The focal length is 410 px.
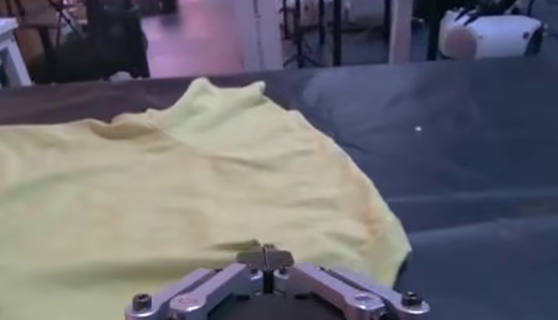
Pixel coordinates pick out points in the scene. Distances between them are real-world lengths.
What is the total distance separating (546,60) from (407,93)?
235 millimetres

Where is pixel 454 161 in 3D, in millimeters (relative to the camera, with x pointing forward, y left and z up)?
(370, -151, -2)

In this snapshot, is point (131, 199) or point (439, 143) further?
point (439, 143)

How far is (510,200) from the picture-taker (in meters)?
0.34

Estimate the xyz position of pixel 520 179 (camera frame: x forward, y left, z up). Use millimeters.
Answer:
(362, -202, -16)

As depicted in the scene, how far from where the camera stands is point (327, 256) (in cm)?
28.0

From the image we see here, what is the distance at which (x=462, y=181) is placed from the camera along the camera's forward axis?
0.35 meters

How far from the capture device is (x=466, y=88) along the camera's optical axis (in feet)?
1.54

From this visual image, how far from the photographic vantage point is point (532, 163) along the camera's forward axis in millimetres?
381

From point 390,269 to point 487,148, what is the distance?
18.3 cm

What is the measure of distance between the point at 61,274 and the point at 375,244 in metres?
0.20

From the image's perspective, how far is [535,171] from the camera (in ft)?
1.22

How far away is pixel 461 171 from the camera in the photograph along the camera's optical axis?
0.36 m

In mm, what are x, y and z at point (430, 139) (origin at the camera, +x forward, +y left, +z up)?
(390, -138, 19)

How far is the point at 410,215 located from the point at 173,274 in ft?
0.59

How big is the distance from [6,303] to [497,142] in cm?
41.4

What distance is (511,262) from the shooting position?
29.1 centimetres

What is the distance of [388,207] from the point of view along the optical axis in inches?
12.49

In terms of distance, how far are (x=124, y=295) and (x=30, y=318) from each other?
0.05 metres
